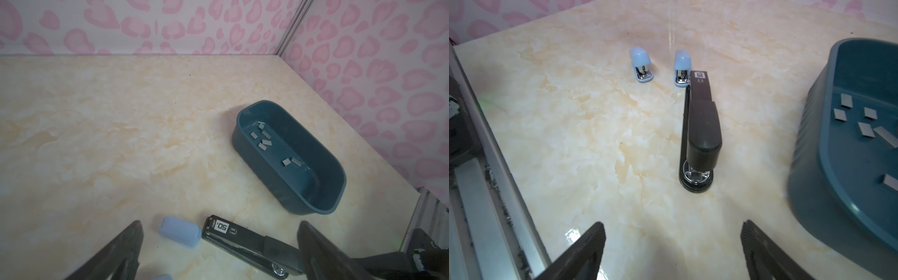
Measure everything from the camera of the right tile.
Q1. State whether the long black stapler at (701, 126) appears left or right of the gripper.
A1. Confirmed: right.

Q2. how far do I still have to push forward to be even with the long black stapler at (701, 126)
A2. About 6.0 centimeters, forward only.

